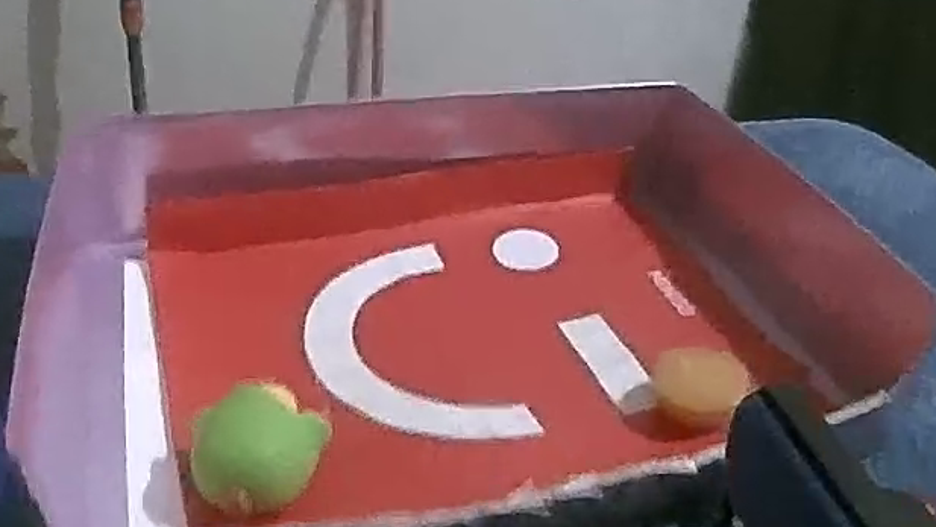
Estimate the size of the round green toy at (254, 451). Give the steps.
Physical span ≈ 4.2 cm
Endpoints: (209, 407), (300, 497)
Apparent span = √((300 − 209)² + (497 − 407)²) = 128 px
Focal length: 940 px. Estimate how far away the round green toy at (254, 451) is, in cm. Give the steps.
Depth = focal length × physical span / apparent span = 940 × 4.2 / 128 = 30.8 cm
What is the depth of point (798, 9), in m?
1.55
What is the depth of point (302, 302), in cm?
41.4
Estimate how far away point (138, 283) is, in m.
0.43
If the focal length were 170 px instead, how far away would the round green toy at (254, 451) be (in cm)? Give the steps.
Depth = focal length × physical span / apparent span = 170 × 4.2 / 128 = 5.6 cm
